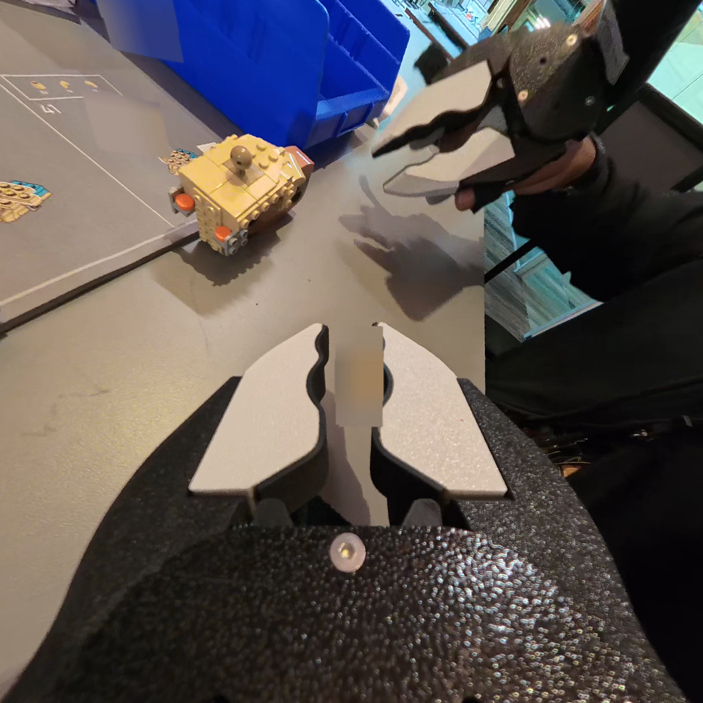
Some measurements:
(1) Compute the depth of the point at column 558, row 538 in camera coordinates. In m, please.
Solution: The camera's distance to the point at column 558, row 538 comes out to 0.055 meters.
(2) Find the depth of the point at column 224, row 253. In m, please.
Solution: By my estimate, the point at column 224, row 253 is 0.179 meters from the camera.
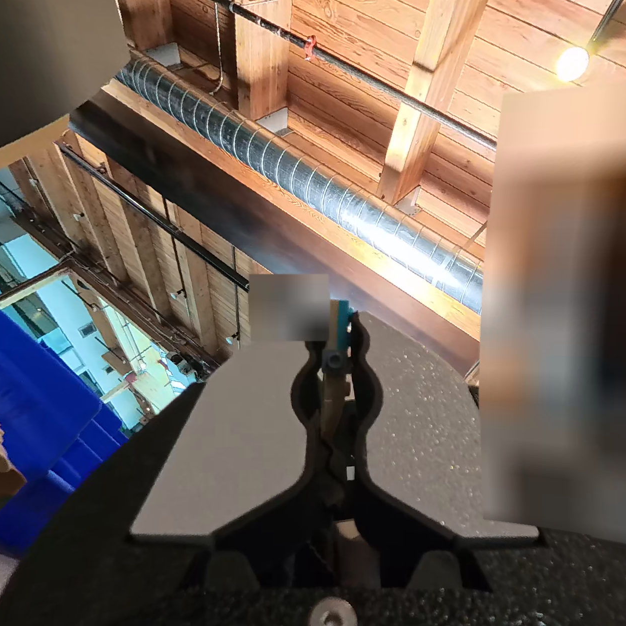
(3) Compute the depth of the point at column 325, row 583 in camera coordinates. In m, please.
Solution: The camera's distance to the point at column 325, row 583 comes out to 0.166 meters.
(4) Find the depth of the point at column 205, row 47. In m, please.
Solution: By my estimate, the point at column 205, row 47 is 3.548 meters from the camera.
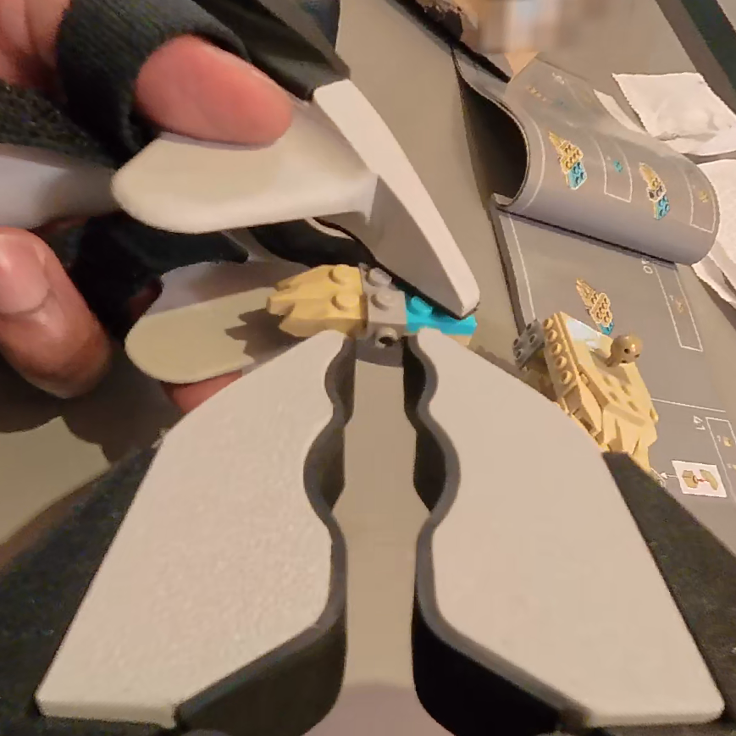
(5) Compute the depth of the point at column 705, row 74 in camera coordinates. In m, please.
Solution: The camera's distance to the point at column 705, row 74 comes out to 0.573 meters.
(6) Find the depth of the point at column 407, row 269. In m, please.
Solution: By my estimate, the point at column 407, row 269 is 0.145 meters from the camera.
